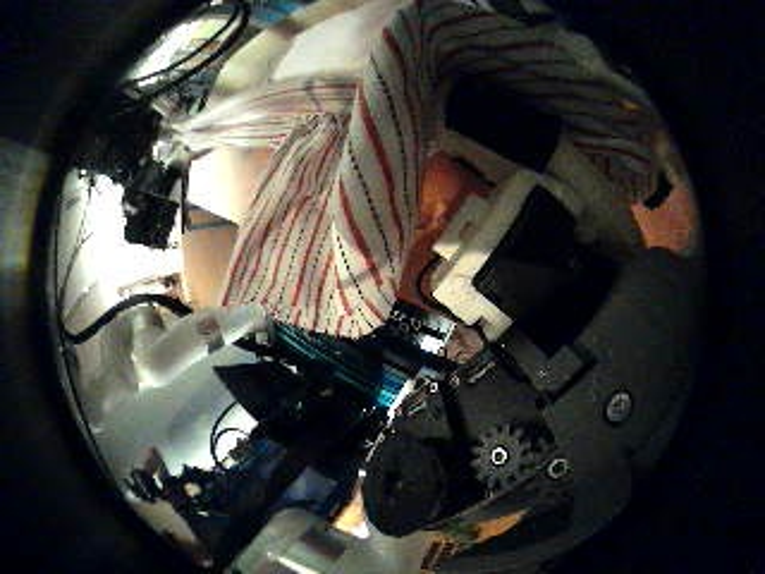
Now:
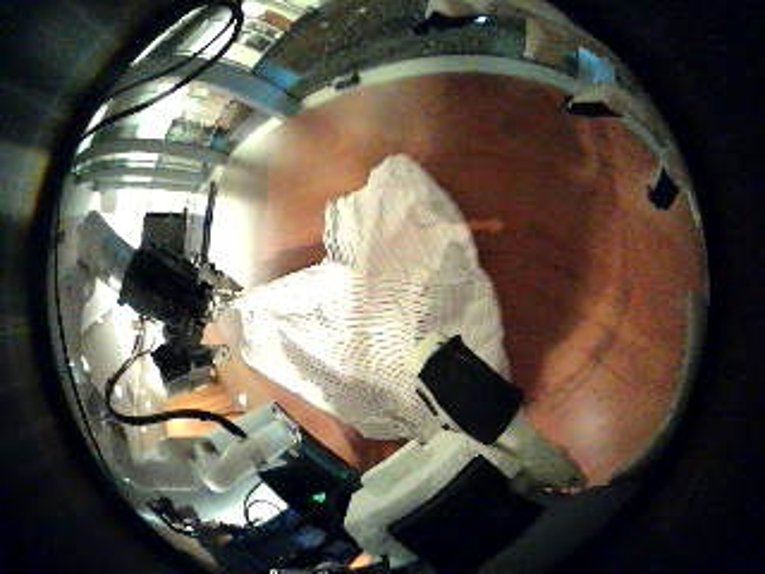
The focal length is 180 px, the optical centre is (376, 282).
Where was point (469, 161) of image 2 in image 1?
out of view
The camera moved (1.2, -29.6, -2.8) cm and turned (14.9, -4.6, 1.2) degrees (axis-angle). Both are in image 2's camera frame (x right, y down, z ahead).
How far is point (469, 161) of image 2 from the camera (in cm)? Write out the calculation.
Match in image 1: out of view, so can't triangulate
Estimated depth ≈ 13.1 cm
